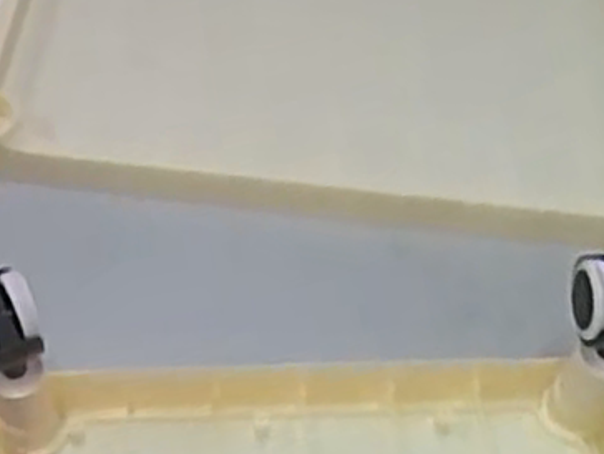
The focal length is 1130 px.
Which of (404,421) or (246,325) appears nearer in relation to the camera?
(404,421)

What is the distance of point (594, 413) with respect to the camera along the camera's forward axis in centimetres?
63.0

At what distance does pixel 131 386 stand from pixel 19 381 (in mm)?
81

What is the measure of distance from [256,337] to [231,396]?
79mm

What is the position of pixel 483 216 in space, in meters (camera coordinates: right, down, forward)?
(0.111, -0.007, 0.708)

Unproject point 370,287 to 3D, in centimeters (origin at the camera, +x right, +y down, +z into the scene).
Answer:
(4.2, 3.7, 70.4)

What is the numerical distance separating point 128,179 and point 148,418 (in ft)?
0.55

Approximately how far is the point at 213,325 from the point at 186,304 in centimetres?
2.1

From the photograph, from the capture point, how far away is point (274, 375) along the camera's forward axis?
2.084 feet

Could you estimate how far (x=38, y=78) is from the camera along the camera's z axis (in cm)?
74.9

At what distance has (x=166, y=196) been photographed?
721mm

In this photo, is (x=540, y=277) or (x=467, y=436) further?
(x=540, y=277)

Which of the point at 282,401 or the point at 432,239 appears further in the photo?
the point at 432,239

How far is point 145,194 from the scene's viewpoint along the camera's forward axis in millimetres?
721

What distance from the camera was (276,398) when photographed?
0.64 meters

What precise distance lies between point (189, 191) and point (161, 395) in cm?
14.8

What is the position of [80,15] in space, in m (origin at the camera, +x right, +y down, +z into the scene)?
(-0.156, -0.149, 0.781)

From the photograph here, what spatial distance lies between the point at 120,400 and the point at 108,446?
0.095 ft

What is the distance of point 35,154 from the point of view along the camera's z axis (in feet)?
2.37

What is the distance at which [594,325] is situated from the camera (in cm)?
57.1

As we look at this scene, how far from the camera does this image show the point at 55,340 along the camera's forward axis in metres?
0.69
